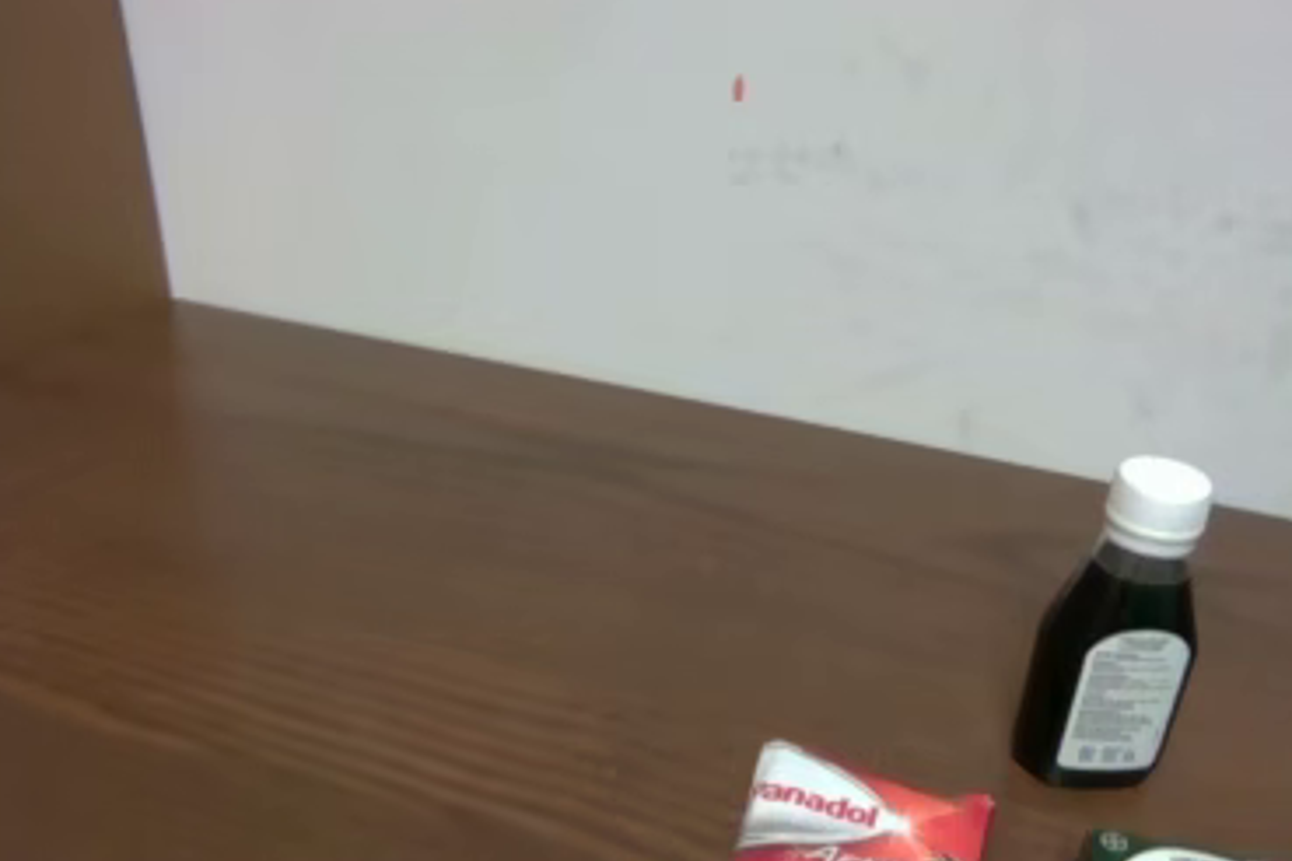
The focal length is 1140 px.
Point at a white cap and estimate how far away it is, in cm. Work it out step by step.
Position in the image: (1160, 491)
Edge pixels: (1112, 495), (1207, 519)
Size in pixels = √((1207 - 1112)² + (519 - 495)²) = 98 px
Actual size ≈ 2.8 cm
Depth = focal length · actual size / size in pixels = 1140 · 2.8 / 98 = 32.6 cm
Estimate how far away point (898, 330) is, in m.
0.596
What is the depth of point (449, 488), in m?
0.528
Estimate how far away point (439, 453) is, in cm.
55.9
